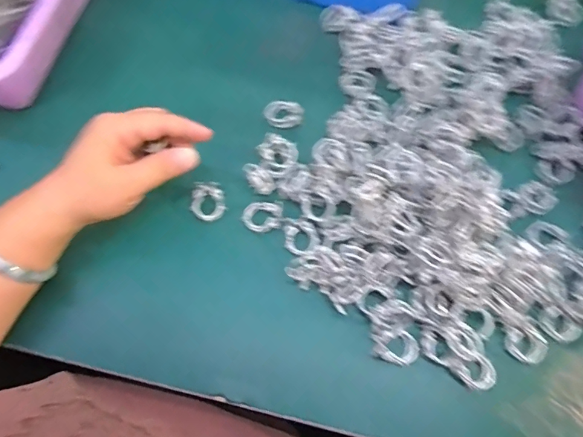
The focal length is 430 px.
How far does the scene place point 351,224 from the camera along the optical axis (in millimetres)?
367

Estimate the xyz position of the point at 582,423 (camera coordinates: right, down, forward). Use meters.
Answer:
(0.217, 0.155, 0.346)

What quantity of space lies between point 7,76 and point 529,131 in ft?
1.50

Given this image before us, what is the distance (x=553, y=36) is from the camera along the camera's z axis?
17.96 inches

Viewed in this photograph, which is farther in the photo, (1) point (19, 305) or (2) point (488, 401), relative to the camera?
(2) point (488, 401)

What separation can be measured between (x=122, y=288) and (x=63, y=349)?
67 mm

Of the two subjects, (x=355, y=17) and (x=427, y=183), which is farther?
(x=355, y=17)

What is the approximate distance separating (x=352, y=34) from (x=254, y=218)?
220 millimetres

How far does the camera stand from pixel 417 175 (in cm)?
37.1

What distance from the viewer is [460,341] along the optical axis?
338mm

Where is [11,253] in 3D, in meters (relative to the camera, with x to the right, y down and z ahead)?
(-0.200, 0.025, 0.293)

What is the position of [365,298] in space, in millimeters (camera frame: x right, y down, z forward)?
(59, 64, 354)

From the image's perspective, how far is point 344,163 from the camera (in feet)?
1.28

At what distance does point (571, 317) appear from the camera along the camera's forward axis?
0.36m

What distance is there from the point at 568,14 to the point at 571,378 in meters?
0.37

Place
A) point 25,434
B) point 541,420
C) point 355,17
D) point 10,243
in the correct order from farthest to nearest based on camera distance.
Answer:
1. point 355,17
2. point 541,420
3. point 10,243
4. point 25,434

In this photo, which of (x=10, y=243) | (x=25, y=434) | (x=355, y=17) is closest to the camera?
(x=25, y=434)

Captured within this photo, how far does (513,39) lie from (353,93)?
0.17 m

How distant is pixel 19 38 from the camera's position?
0.32 m

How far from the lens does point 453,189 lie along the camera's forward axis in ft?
1.18

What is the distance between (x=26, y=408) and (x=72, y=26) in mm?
358

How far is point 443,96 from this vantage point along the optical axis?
16.98 inches

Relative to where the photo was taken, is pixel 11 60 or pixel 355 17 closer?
pixel 11 60
